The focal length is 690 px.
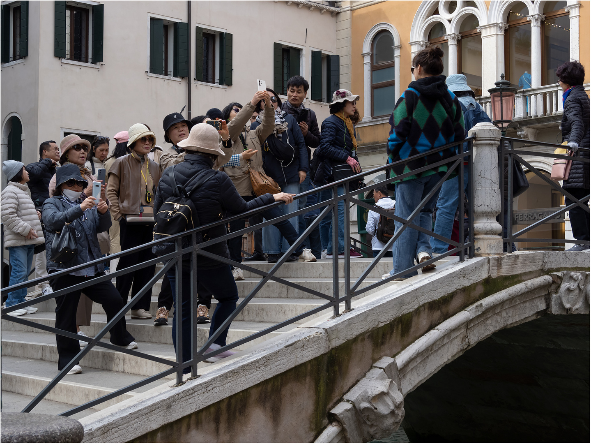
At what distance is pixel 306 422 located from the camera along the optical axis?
4.09 meters

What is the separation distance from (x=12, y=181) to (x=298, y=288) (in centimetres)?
426

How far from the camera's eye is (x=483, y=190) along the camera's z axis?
5.41m

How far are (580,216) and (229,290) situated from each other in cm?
394

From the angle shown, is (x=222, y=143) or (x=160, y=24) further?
(x=160, y=24)

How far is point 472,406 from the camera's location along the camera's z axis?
8.80 meters

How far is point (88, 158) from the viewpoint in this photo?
770cm

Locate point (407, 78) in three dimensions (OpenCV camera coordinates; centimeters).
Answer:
(326, -418, 2009)

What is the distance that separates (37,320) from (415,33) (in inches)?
625

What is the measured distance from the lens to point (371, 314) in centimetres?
448

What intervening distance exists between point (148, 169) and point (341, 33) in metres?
17.0

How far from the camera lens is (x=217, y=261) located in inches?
161

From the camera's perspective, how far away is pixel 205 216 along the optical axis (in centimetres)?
402

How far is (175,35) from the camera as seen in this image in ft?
59.2

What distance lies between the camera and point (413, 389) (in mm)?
4762

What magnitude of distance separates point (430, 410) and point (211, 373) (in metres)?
6.08

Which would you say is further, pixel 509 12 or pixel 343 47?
pixel 343 47

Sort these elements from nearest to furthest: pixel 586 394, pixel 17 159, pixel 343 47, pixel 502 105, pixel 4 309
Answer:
pixel 4 309, pixel 586 394, pixel 502 105, pixel 17 159, pixel 343 47

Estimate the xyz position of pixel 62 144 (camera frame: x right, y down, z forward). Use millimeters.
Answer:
(-1863, -623, 5508)

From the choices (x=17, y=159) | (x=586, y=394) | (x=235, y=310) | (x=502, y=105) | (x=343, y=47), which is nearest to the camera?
(x=235, y=310)

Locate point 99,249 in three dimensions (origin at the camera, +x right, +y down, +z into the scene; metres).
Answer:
(-1.40, 0.20, 4.91)

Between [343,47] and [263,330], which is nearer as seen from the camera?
[263,330]

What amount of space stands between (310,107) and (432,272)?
16.0 metres
